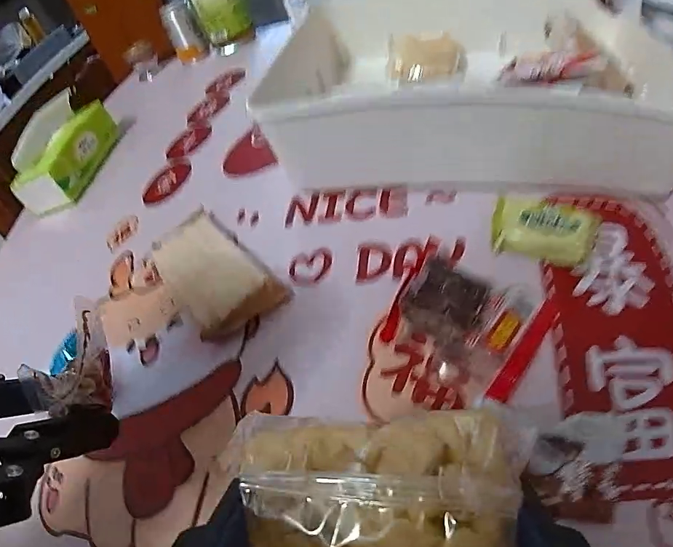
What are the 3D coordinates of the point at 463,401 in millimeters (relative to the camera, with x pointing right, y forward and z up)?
(66, 217, -65)

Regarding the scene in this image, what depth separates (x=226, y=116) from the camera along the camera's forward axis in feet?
1.564

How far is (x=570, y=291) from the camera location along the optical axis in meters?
0.241

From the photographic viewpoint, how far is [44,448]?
134 millimetres

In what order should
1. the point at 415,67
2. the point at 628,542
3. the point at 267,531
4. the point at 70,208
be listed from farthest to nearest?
1. the point at 70,208
2. the point at 415,67
3. the point at 628,542
4. the point at 267,531

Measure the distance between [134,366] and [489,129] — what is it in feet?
0.938

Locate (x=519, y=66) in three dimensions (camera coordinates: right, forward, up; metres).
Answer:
(0.129, 0.287, 0.161)

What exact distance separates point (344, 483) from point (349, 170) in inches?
9.83

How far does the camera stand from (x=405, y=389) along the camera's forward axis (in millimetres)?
230

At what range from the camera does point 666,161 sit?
0.235 meters

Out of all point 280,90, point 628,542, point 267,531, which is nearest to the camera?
point 267,531

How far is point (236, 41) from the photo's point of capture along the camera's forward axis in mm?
616

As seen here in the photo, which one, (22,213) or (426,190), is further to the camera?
(22,213)

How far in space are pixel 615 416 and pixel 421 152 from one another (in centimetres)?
20.2

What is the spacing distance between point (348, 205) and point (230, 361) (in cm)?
14.0

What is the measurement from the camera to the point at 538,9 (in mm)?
370

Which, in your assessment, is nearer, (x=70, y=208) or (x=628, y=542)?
(x=628, y=542)

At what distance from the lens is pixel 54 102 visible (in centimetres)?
46.0

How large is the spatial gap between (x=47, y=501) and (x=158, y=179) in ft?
1.051

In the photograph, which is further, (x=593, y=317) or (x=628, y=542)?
(x=593, y=317)

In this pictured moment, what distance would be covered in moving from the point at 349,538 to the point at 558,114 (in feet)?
0.830

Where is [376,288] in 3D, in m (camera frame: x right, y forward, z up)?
(0.025, 0.275, -0.009)

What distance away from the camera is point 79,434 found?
15.7 cm
